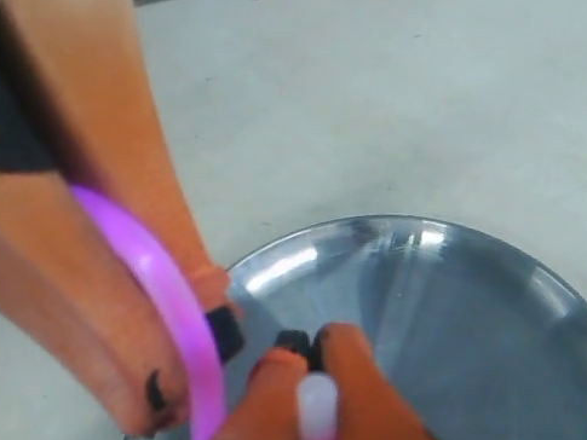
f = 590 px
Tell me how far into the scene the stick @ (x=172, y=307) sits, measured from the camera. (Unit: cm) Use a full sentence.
The stick @ (x=172, y=307) appears at a camera distance of 13.1 cm.

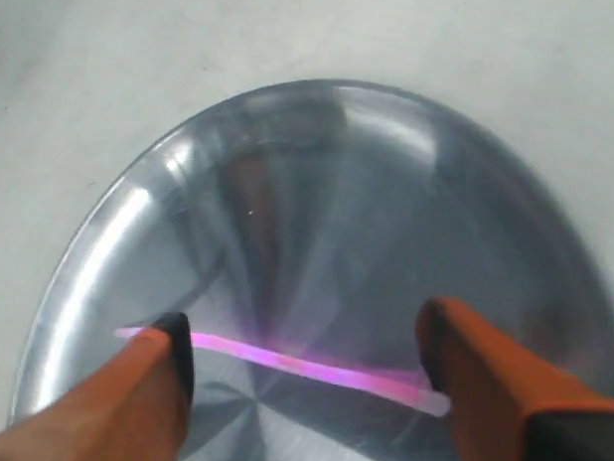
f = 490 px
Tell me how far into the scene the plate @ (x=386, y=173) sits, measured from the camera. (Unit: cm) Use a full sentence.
The plate @ (x=386, y=173) appears at a camera distance of 17.4 cm.

